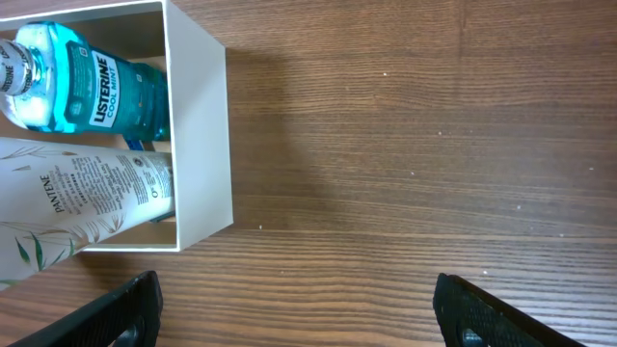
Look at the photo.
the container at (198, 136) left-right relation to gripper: left
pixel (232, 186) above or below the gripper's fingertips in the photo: above
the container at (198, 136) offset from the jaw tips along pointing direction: 6.9 inches
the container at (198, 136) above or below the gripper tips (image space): above
